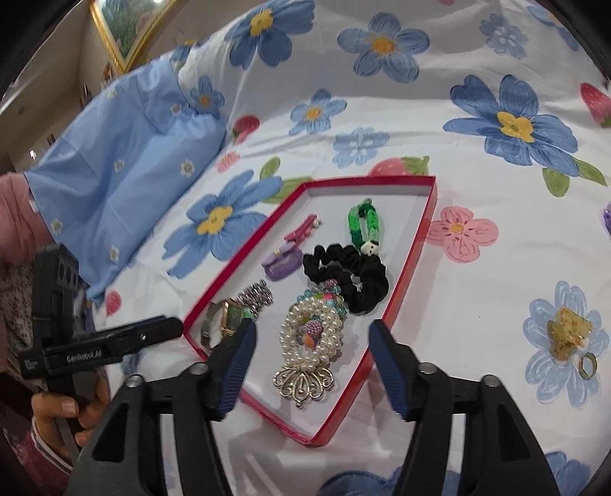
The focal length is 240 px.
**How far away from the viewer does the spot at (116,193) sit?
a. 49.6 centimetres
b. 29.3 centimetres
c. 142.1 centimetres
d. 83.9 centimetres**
a.

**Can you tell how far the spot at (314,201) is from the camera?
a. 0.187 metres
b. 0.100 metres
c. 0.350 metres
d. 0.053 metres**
c.

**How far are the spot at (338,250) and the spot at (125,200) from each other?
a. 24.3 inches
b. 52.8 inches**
a.

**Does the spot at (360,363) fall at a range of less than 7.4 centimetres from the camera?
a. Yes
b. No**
b.

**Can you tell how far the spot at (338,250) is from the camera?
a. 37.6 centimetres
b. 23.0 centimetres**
b.

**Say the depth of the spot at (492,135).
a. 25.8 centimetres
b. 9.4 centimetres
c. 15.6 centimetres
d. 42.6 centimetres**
a.

